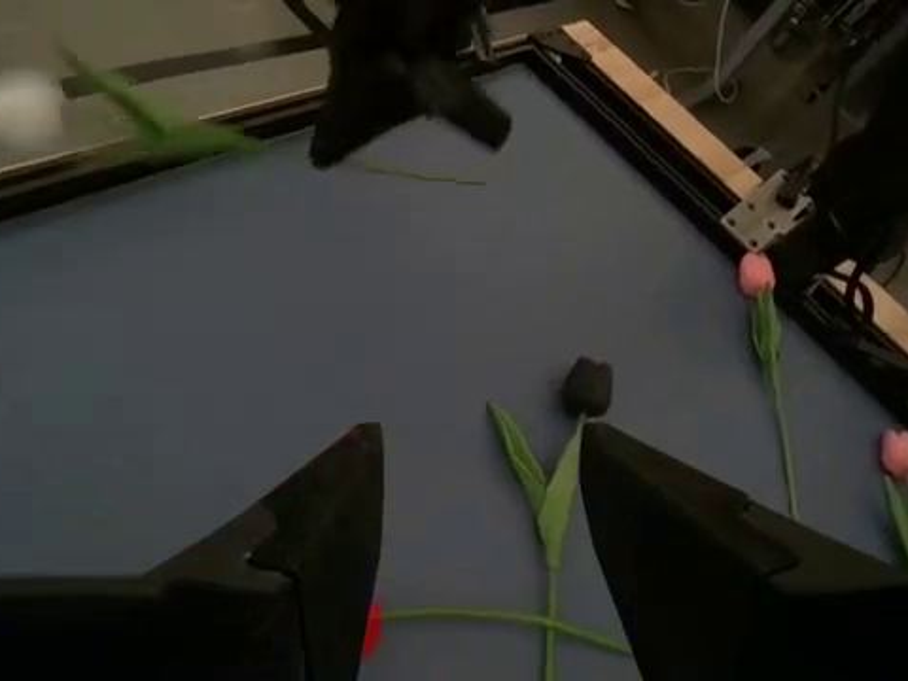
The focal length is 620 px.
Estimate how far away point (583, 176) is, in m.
0.617
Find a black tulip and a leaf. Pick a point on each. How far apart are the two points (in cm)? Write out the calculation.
Black tulip: pixel (587, 394), depth ~ 43.2 cm
Leaf: pixel (524, 464), depth ~ 40.5 cm
Difference in the image plane ~ 6.5 cm
Depth difference = 43.2 - 40.5 = 2.7 cm
Distance = sqrt(difference in the image plane**2 + depth difference**2) = sqrt(6.5**2 + 2.7**2) = 7.0 cm
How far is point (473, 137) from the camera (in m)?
0.303
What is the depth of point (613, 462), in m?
0.088
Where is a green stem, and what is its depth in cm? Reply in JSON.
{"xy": [422, 613], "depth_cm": 33.9}
